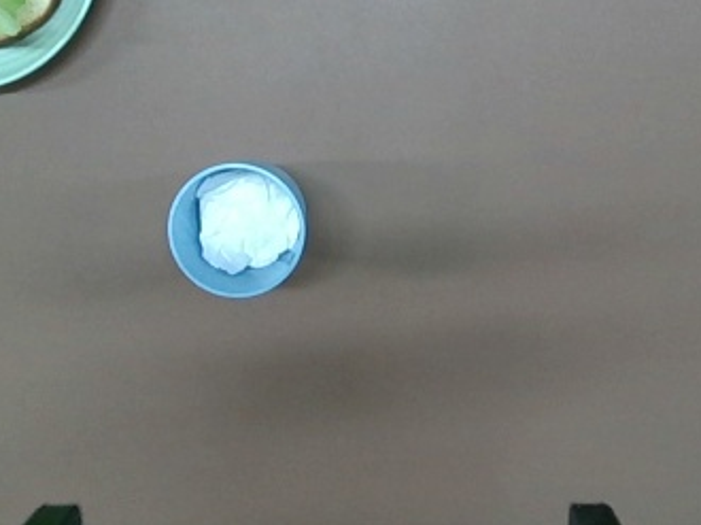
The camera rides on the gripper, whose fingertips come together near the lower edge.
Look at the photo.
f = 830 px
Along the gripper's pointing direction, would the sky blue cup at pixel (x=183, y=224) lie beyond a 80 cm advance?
no

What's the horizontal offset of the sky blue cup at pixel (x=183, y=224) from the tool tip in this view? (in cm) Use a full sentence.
The left-right offset of the sky blue cup at pixel (x=183, y=224) with respect to the end effector is 12 cm left.

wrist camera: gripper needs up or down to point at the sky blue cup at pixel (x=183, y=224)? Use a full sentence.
To line up on the sky blue cup at pixel (x=183, y=224), the camera view shows the gripper should go up.

